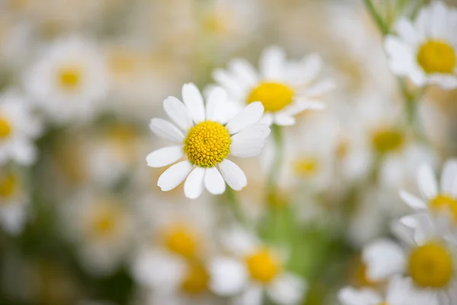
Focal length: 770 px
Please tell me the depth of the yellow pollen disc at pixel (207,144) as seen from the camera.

5.4 in

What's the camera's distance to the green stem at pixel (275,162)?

6.7 in

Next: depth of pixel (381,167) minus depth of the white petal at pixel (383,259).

1.5 in

